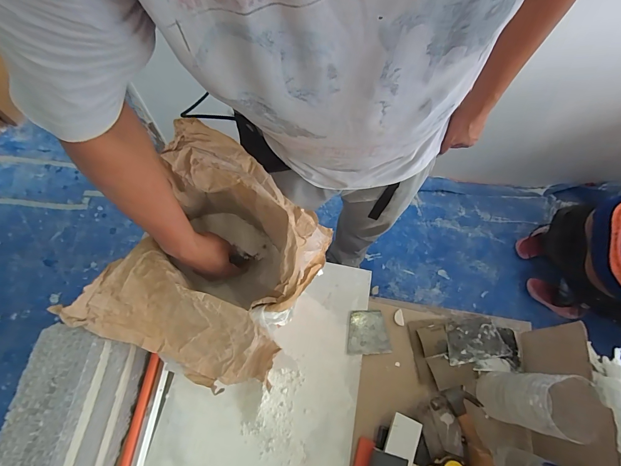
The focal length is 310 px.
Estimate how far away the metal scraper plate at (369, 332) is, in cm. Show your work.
Edges: (346, 347), (391, 347)
Actual span ≈ 10.7 cm
Span in the image = 391 − 346 = 45 px
Distance from the camera = focal length × actual span / span in the image = 310 × 10.7 / 45 = 73.7 cm
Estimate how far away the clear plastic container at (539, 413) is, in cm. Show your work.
Edges: (476, 382), (601, 417)
Actual span ≈ 25.1 cm
Span in the image = √((601 − 476)² + (417 − 382)²) = 130 px
Distance from the camera = focal length × actual span / span in the image = 310 × 25.1 / 130 = 59.9 cm
